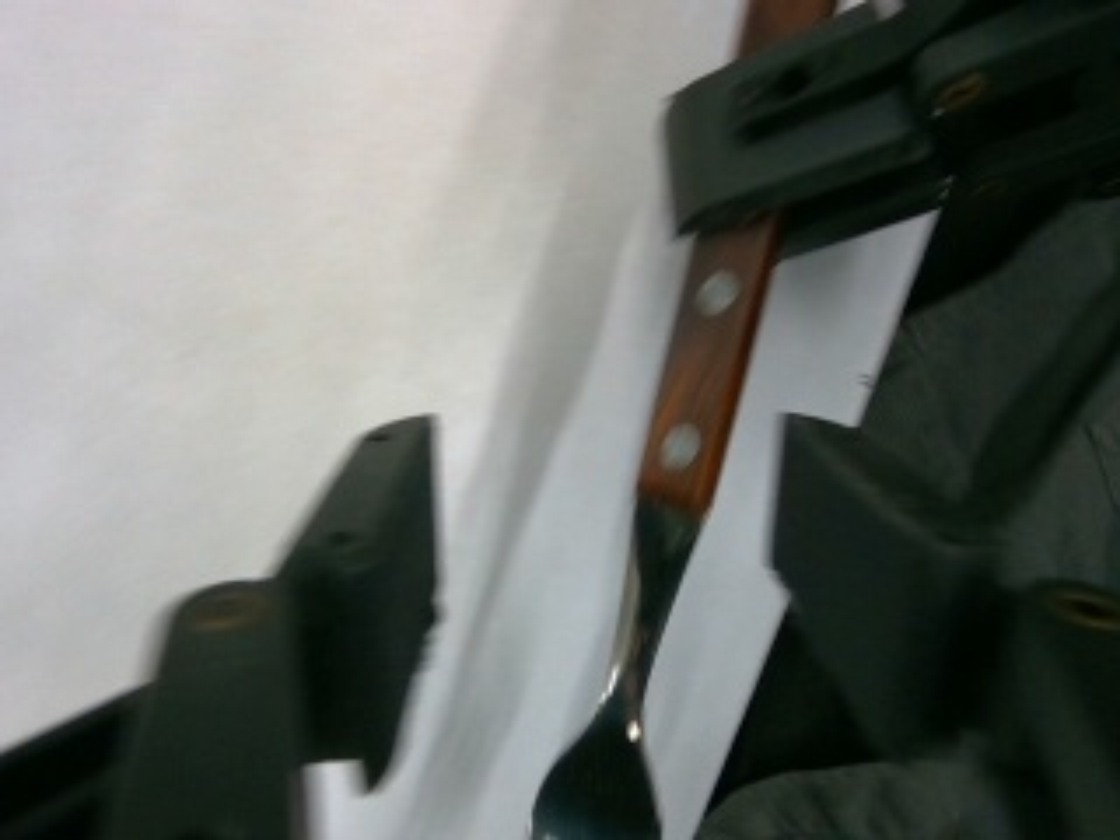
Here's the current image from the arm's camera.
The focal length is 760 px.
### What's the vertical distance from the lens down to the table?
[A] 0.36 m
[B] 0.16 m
[B]

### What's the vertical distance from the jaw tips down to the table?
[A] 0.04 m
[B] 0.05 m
[B]

